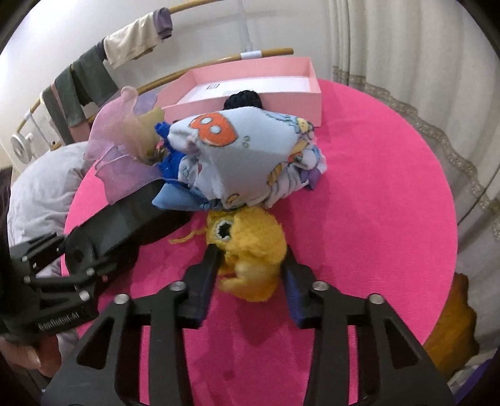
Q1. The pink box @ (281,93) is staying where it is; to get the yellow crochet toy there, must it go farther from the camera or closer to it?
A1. farther

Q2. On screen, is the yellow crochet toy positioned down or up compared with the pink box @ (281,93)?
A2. down

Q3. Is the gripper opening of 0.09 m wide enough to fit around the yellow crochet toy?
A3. yes

